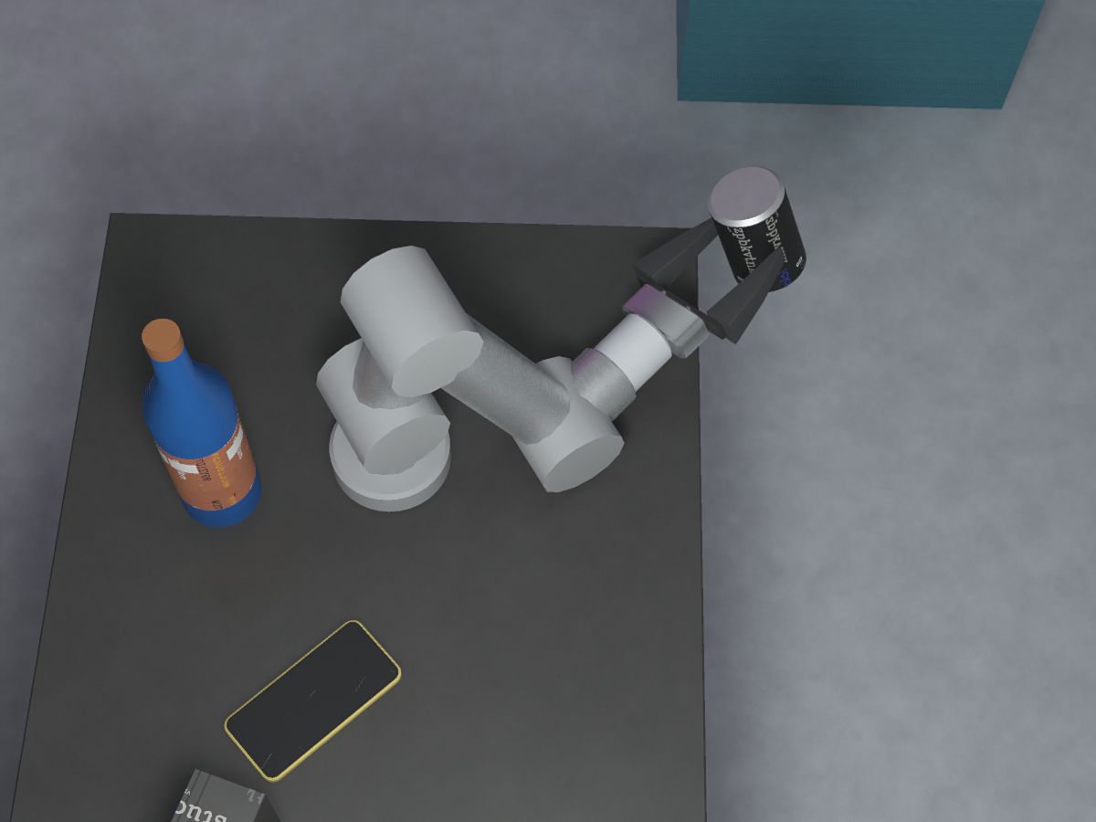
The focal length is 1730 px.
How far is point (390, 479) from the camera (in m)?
1.60
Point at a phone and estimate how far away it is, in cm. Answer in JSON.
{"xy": [312, 700], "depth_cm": 153.7}
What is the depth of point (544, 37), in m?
2.76
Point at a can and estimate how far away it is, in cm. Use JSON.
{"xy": [756, 224], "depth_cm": 160.8}
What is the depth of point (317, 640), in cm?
157.1
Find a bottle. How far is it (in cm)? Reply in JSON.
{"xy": [198, 431], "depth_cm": 145.0}
